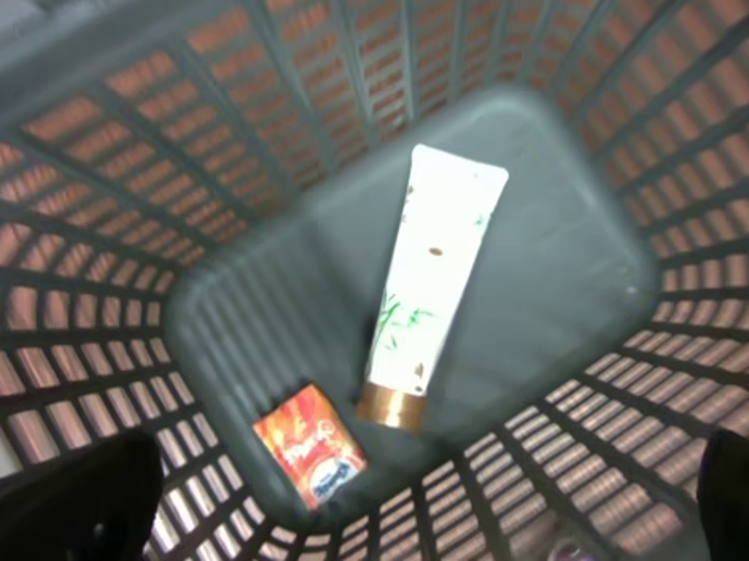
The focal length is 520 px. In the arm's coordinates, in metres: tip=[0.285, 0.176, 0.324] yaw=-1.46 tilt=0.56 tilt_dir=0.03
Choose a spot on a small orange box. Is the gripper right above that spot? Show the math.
Small orange box: at (304, 436)
Going straight down, the gripper lands at: (400, 361)
Offset right in the picture ≈ -0.066 m
Offset up in the picture ≈ -0.051 m
Picture right, in the arm's axes = (cos(yaw), sin(yaw)) = (cos(-1.46), sin(-1.46)) = (0.111, -0.994)
Picture up, in the arm's axes = (-sin(yaw), cos(yaw)) = (0.994, 0.111)
Move = offset right × picture right + offset up × picture up = -0.066 × (0.111, -0.994) + (-0.051) × (0.994, 0.111) = (-0.058, 0.060) m
Goal = tip + move = (0.285, 0.176) + (-0.058, 0.060) = (0.227, 0.236) m
Length of the move = √((-0.058)² + 0.060²) = 0.083 m
Lined up (within 0.02 m)? 0.083 ≥ 0.02, so no
